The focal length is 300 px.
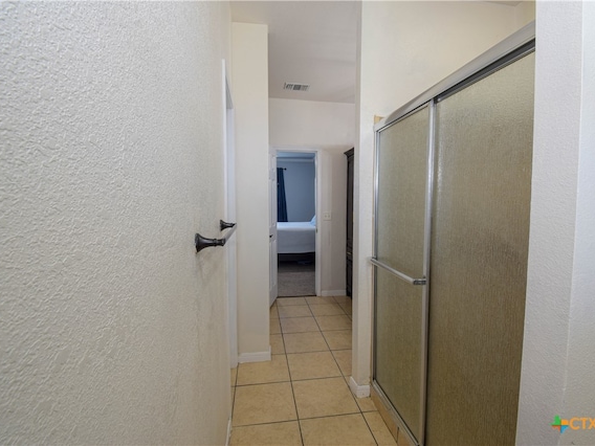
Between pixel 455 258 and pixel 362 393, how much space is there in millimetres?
1297

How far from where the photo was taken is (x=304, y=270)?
5.38 m

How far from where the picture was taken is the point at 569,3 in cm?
64

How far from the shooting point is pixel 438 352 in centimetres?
134

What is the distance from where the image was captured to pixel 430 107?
4.58 ft

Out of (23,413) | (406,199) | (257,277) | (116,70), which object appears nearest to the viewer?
(23,413)

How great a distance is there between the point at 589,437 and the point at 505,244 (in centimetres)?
52

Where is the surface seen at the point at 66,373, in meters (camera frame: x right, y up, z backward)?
(-0.23, -0.15, -0.31)

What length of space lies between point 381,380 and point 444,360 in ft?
2.44

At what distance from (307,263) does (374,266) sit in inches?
155

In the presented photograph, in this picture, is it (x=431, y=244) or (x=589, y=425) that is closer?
(x=589, y=425)

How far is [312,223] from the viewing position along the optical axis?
20.9 ft

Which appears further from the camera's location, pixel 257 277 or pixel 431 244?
pixel 257 277

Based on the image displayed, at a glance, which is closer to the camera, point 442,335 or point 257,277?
point 442,335

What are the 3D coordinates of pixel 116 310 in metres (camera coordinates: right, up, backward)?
(-0.24, -0.12, -0.41)

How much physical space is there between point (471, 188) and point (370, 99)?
1070mm

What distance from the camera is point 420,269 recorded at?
1467 mm

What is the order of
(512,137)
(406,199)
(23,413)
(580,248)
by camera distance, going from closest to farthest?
(23,413) → (580,248) → (512,137) → (406,199)

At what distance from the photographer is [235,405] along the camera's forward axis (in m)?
1.96

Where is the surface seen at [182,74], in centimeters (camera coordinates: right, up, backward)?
(-28, 36, -74)

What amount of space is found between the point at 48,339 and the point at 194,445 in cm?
75

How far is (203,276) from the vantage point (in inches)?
39.6

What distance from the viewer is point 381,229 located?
1897 millimetres
